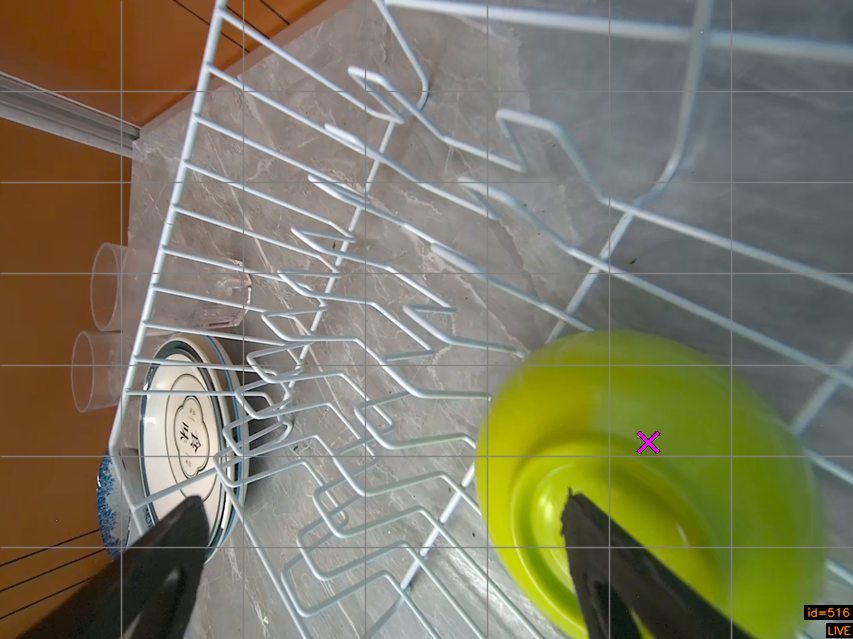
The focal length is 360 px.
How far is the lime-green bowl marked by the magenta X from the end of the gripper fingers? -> 3.1 inches
